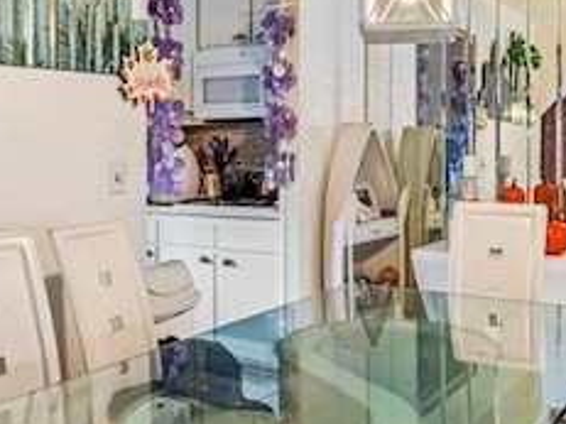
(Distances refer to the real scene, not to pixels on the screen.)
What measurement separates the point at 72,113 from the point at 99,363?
3.15ft

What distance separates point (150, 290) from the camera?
2.93 metres

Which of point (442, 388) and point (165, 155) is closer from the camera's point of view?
point (442, 388)

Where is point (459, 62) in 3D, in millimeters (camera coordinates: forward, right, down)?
(4273, 1020, -866)

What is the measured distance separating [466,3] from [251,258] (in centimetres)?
187

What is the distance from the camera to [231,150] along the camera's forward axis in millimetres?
4874

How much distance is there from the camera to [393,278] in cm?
449

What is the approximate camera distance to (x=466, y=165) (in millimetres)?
4113

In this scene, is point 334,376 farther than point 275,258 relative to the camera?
No

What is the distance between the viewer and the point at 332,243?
160 inches

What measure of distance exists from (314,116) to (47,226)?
182 centimetres

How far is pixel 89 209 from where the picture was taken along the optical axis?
2.82 meters

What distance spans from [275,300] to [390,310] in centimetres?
128

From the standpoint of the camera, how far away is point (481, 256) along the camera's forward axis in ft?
9.65

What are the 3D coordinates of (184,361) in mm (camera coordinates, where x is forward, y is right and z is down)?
(2220, -277, 422)

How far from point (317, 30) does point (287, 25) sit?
0.25m

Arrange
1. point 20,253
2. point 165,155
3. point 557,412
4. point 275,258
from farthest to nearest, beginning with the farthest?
1. point 275,258
2. point 165,155
3. point 20,253
4. point 557,412

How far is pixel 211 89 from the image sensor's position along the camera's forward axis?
4.71 m

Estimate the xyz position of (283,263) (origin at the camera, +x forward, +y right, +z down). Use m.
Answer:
(3.97, 0.01, 0.26)

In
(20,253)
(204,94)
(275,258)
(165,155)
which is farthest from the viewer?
(204,94)

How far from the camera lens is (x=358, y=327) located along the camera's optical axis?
261 centimetres

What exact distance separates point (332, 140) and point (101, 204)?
170 cm
